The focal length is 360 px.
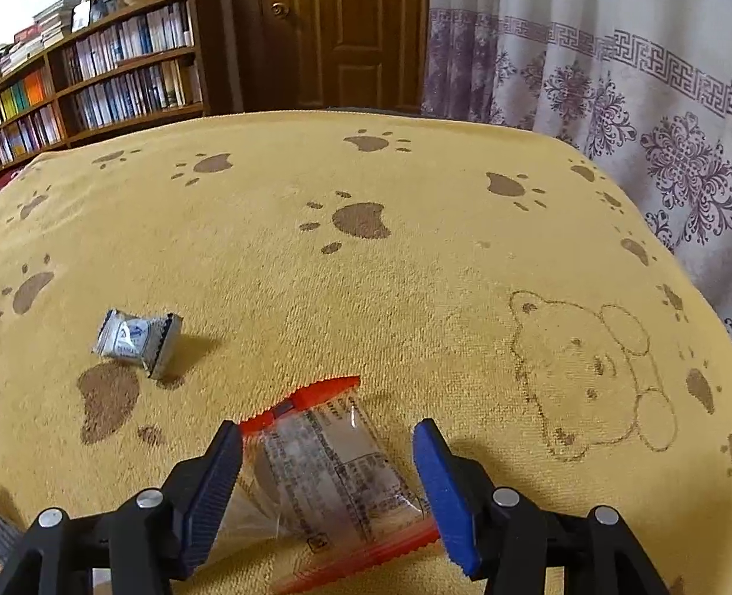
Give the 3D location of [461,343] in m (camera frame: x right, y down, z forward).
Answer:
(0.045, 0.021, 0.165)

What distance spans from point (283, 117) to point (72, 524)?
42.1 cm

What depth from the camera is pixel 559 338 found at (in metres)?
0.170

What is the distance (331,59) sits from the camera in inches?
50.29

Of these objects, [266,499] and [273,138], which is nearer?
[266,499]

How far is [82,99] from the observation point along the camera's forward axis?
3.677ft

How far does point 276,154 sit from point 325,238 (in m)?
0.143

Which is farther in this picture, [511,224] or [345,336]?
[511,224]

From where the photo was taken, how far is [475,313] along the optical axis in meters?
0.179

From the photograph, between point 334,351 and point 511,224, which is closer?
point 334,351

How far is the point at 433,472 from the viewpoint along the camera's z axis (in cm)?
9.3

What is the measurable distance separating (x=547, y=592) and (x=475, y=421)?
79mm

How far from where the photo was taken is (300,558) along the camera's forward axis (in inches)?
3.77

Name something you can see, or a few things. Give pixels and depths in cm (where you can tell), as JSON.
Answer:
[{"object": "small silver-white wrapped sweet", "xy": [138, 341], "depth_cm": 13.7}, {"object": "patterned curtain", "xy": [655, 94]}, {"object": "yellow paw-print tablecloth", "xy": [390, 276], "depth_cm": 19.5}]

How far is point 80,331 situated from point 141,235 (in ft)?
0.291

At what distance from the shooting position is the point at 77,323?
6.35 inches

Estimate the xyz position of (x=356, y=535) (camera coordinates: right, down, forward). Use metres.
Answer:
(-0.001, 0.076, 0.099)

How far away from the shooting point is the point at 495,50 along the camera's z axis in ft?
2.775
